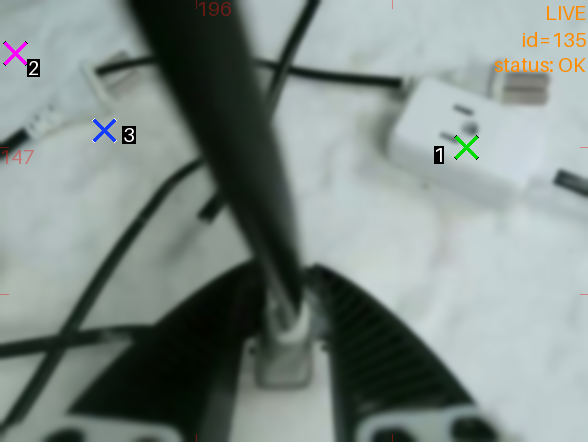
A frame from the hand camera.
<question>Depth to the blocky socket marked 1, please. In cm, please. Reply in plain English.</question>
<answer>From the viewpoint of this photo, the blocky socket marked 1 is 16.1 centimetres away.</answer>
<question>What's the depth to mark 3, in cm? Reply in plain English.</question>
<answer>As far as I can tell, mark 3 is 20.5 centimetres from the camera.</answer>
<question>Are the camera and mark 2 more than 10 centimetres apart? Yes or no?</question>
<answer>Yes.</answer>
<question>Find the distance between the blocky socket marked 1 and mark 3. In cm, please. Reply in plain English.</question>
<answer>The 3D distance between the blocky socket marked 1 and mark 3 comes to 14.2 centimetres.</answer>
